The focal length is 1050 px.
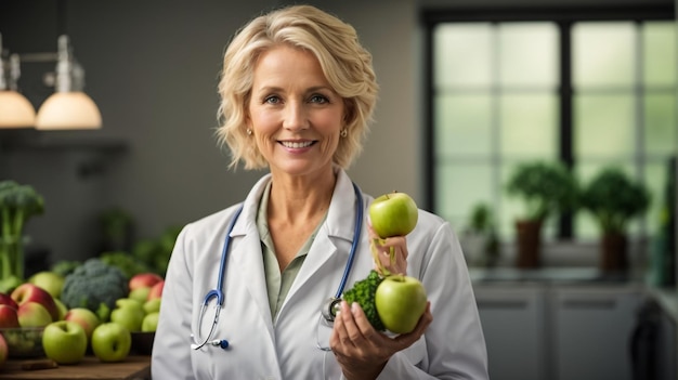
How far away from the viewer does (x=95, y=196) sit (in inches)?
237

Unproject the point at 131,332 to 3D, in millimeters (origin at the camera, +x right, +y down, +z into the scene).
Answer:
(-502, 346, 2531)

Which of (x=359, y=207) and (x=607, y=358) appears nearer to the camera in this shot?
(x=359, y=207)

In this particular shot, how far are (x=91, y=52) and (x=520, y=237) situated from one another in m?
2.72

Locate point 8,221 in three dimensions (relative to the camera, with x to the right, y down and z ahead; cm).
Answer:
(-100, 10, 317)

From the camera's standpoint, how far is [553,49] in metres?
6.36

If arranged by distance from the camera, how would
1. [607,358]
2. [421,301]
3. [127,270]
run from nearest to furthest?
1. [421,301]
2. [127,270]
3. [607,358]

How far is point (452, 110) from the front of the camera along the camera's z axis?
6445 mm

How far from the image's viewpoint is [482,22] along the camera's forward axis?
636cm

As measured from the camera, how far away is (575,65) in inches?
250

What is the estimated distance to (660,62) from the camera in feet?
20.7

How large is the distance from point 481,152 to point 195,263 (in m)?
4.60

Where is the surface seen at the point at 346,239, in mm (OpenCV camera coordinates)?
(14, 96, 2012)

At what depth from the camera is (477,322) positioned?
75.0 inches

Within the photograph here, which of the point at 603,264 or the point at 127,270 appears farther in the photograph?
the point at 603,264

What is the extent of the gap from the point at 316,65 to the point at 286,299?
0.44 m

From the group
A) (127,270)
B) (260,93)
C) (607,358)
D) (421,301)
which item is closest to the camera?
(421,301)

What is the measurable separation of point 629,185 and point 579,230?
54 cm

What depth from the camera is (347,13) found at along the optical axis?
588 cm

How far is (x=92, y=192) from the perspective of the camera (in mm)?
5977

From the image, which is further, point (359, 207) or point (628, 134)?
point (628, 134)

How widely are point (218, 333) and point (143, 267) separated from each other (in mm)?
1484

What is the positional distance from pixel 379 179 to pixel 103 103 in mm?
1637
